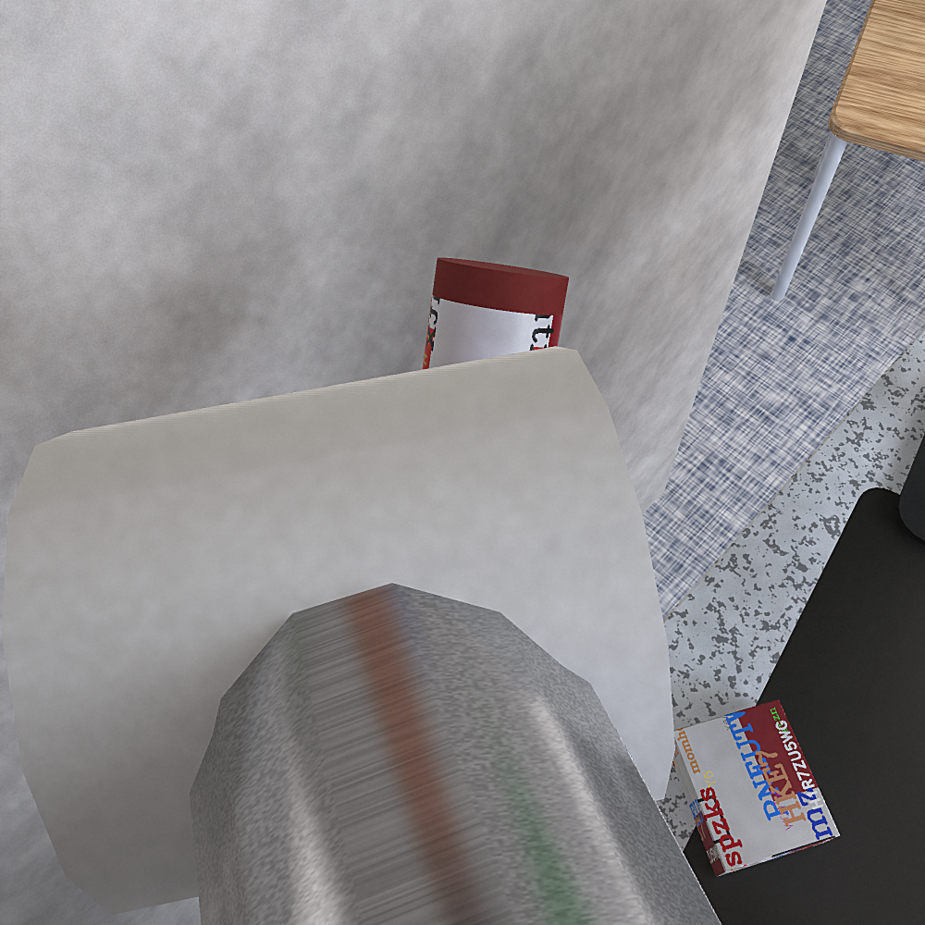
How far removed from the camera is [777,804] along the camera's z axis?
57.0cm

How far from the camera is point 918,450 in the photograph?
0.717 m

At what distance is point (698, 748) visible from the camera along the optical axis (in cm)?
58.8

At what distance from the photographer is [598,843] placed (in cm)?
13.5

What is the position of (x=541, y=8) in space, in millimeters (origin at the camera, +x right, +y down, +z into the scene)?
(48, -275, 570)

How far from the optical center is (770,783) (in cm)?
57.6

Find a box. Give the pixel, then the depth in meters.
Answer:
(750, 788), 0.575 meters

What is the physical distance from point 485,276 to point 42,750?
24.9cm

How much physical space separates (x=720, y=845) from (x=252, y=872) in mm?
487

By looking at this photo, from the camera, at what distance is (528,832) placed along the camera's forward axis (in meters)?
0.133

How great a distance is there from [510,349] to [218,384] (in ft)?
0.816

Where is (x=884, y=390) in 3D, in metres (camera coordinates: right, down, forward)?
(0.335, -0.057, 0.747)

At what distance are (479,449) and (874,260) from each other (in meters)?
2.096

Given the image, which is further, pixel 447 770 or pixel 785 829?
pixel 785 829

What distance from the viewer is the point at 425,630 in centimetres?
16.3

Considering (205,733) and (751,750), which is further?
(751,750)

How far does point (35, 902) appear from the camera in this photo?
811 mm

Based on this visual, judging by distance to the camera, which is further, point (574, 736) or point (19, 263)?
point (19, 263)
